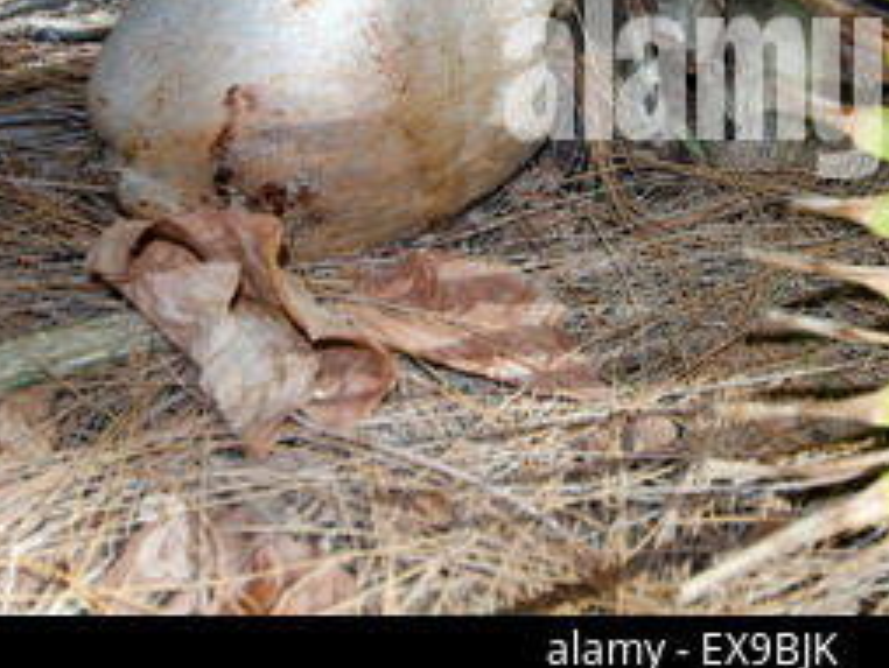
Taking its longest dimension, the curled dead leaf at 337,337 measures about 9 in.
The estimated width of the curled dead leaf at 337,337 is 4 in.
The z-distance from the camera to the sprouting coconut is 32 in.
The image puts the curled dead leaf at 337,337 at a depth of 30 in.
